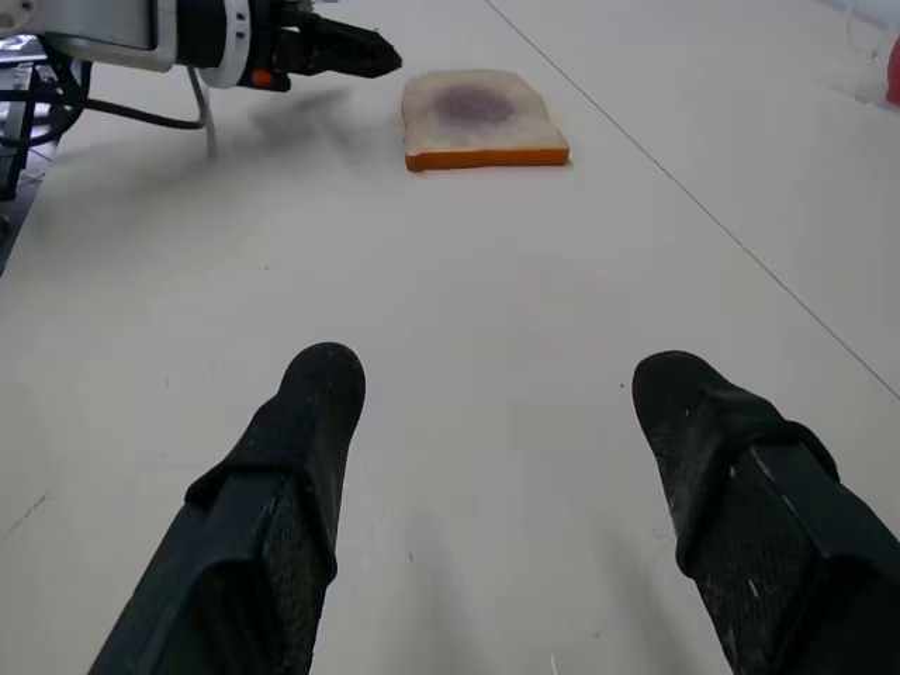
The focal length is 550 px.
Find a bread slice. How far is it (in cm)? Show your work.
Pixel: (467, 118)
Edge pixels: (406, 122), (549, 115)
Apparent size = sqrt((549 - 406)^2 + (122 - 115)^2) = 143 px
Physical size: about 10.3 cm
Depth = focal length * physical size / apparent size = 550 * 10.3 / 143 = 39.6 cm
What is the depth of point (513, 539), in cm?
19.2
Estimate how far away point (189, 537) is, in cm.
6.0
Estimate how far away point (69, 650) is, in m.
0.17
